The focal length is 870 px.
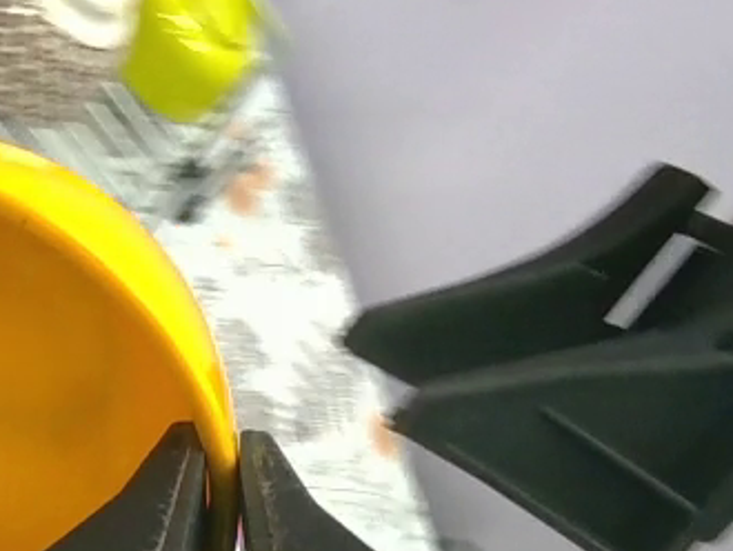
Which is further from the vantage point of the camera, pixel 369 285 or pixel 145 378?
pixel 369 285

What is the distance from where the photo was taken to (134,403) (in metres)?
0.16

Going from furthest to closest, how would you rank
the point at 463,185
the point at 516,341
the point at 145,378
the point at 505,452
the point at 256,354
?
1. the point at 463,185
2. the point at 256,354
3. the point at 516,341
4. the point at 505,452
5. the point at 145,378

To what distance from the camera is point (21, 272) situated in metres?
0.16

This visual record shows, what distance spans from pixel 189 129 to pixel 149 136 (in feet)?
0.15

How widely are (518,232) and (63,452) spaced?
1.973 ft

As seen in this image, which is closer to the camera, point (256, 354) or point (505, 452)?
point (505, 452)

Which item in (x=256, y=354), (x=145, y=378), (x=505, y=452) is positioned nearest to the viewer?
(x=145, y=378)

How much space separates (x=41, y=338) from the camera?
16.6 centimetres

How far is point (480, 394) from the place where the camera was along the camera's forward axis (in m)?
0.21

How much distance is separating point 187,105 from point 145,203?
0.228 feet

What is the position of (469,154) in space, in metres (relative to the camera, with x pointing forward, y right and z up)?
(0.749, 0.082, 0.098)

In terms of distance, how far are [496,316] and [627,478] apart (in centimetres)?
6.2

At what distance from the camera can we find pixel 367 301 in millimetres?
746

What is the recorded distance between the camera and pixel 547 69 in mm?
715

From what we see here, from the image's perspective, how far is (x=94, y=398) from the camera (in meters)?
0.17

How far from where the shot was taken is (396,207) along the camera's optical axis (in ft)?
2.56

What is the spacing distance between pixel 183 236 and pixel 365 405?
21.9 centimetres

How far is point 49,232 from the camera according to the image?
11.2 centimetres

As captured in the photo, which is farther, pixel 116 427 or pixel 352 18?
pixel 352 18

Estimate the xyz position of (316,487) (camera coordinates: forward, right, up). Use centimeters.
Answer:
(60.7, -3.5, -14.9)

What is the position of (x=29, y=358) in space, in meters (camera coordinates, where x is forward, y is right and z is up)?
(0.168, -0.068, -0.017)

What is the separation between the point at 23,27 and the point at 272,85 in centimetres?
34.3
